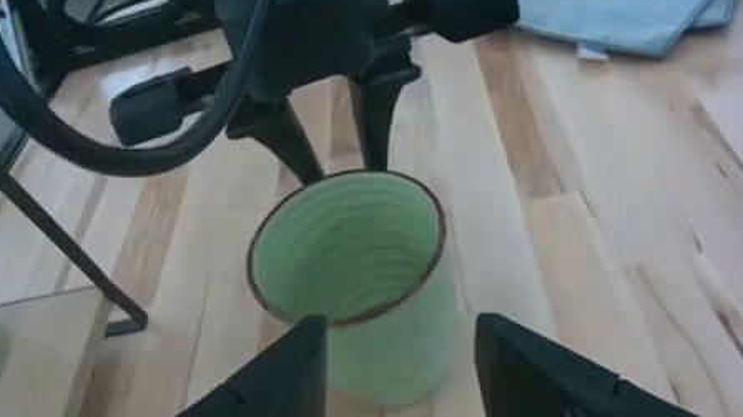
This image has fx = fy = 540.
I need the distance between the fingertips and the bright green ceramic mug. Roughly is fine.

Right now, the bright green ceramic mug is 7 in from the gripper tips.

